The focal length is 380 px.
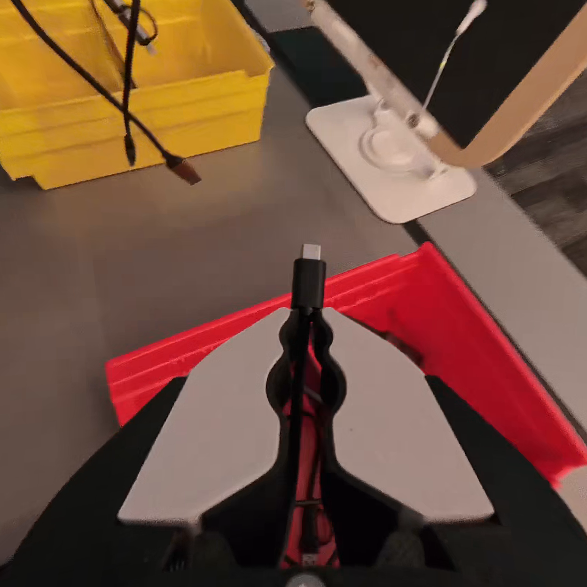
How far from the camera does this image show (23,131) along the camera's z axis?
0.39 metres

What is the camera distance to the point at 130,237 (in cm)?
43.7

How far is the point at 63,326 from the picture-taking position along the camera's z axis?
0.38 metres

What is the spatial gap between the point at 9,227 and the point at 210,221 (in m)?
0.21

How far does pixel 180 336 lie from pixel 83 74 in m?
0.25

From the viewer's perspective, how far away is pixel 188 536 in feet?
0.19

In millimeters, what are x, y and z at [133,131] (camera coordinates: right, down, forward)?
(-172, -170, 441)

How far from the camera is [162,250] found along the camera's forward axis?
0.43 metres

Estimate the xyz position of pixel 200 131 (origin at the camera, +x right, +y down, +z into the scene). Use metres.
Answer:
(-0.109, -0.187, 0.483)

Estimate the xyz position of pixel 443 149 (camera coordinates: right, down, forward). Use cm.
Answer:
(14.1, -13.1, 36.6)

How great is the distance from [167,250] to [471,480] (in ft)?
1.36

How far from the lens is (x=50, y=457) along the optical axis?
0.31m

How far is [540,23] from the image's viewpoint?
0.30 metres

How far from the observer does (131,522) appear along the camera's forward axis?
0.199 ft

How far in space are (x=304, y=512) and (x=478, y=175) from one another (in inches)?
19.94

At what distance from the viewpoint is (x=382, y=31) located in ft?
1.30
